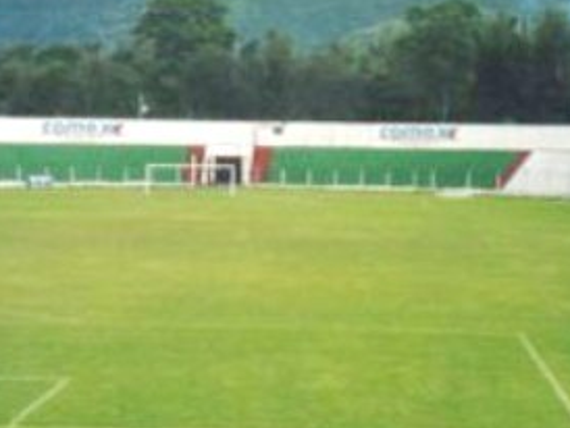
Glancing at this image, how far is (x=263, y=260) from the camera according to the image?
2860cm

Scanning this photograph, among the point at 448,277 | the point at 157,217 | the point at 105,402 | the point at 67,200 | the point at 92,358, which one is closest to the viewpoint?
the point at 105,402

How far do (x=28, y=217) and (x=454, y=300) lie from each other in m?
23.5

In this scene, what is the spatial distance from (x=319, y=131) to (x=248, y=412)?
58179 mm

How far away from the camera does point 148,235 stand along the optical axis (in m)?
35.7

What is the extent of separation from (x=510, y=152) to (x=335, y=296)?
47.3 meters

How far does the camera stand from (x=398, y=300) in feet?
72.0

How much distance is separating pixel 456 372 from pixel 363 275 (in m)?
10.9

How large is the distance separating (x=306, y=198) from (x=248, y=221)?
1574 centimetres

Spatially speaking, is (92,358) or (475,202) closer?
(92,358)

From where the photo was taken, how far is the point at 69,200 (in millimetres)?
53989

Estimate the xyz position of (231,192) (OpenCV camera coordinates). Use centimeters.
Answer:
(-226, -94, 6115)

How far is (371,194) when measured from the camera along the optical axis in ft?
207

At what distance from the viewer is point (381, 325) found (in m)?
19.0

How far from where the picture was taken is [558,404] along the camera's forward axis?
13.3 m

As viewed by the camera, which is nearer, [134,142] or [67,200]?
[67,200]

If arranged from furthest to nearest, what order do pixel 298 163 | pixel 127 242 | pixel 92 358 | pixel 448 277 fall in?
1. pixel 298 163
2. pixel 127 242
3. pixel 448 277
4. pixel 92 358

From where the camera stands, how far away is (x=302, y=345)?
1694 centimetres

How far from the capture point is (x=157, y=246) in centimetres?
3225

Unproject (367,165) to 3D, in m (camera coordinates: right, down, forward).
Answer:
(4.07, -2.42, 70.12)

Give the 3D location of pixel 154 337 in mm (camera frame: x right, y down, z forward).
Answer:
(-1588, 1518, 17607)

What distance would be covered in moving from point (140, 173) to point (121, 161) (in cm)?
125

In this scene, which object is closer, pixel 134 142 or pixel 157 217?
pixel 157 217
